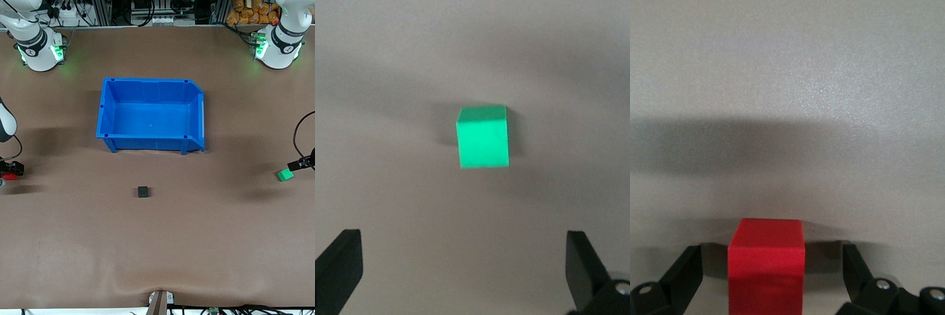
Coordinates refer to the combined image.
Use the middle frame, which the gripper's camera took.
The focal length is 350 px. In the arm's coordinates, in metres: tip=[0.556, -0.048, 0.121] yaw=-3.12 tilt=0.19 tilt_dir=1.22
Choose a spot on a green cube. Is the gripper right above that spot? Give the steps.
Green cube: at (484, 136)
Where the gripper would land: (484, 159)
Offset right in the picture ≈ 0.005 m
Offset up in the picture ≈ 0.034 m
Picture right, in the arm's axes = (cos(yaw), sin(yaw)) = (cos(-3.12), sin(-3.12)) = (-1.000, -0.022)
Picture up, in the arm's axes = (-sin(yaw), cos(yaw)) = (0.022, -1.000)
Move = offset right · picture right + offset up · picture up = 0.005 · (-1.000, -0.022) + 0.034 · (0.022, -1.000) = (-0.004, -0.034) m
Goal = tip + move = (0.556, -0.048) + (-0.004, -0.034) = (0.552, -0.082) m
Distance to move = √((-0.004)² + (-0.034)²) = 0.034 m
Lined up (within 0.02 m)? 0.034 ≥ 0.02, so no
